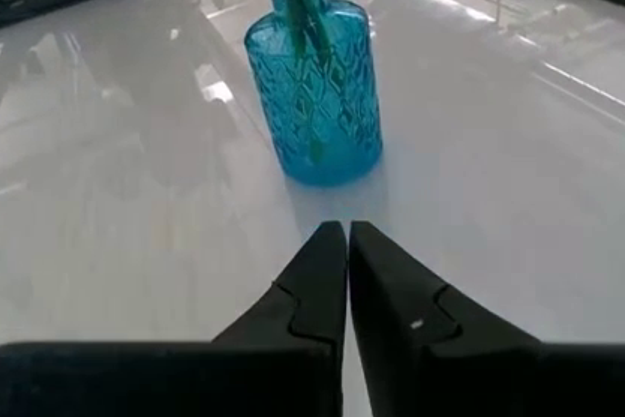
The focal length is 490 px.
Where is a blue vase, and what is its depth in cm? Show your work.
Pixel: (316, 89)
Edge pixels: (301, 5), (339, 184)
Size in the image = √((339 - 301)² + (184 - 5)²) = 183 px
True size ≈ 9.9 cm
Distance = focal length · true size / size in the image = 490 · 9.9 / 183 = 26.5 cm
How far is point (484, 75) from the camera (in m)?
0.33
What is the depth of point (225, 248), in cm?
25.2
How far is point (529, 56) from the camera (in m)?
0.33
